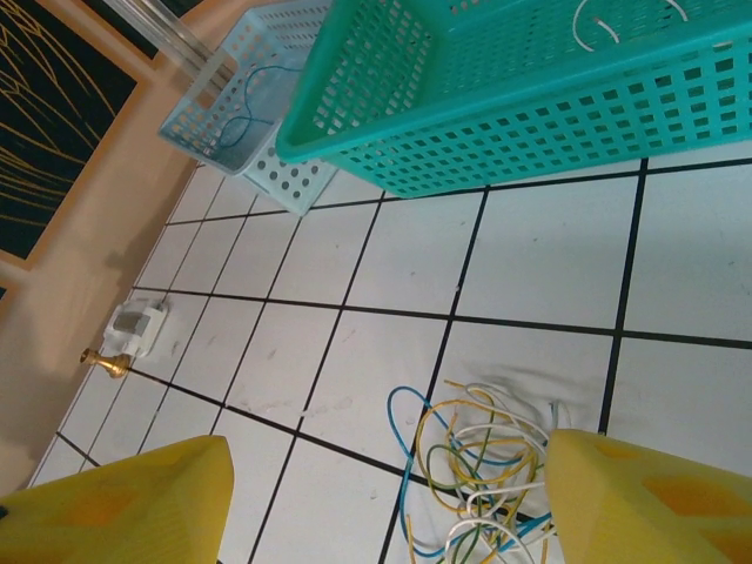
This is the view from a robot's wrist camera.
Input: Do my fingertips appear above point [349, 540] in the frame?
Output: Yes
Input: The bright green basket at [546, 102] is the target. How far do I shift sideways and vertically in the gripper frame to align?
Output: 80 mm to the right and 52 mm up
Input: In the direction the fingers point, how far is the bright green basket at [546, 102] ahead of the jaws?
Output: Around 172 mm
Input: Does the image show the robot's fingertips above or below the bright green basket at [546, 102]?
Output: Below
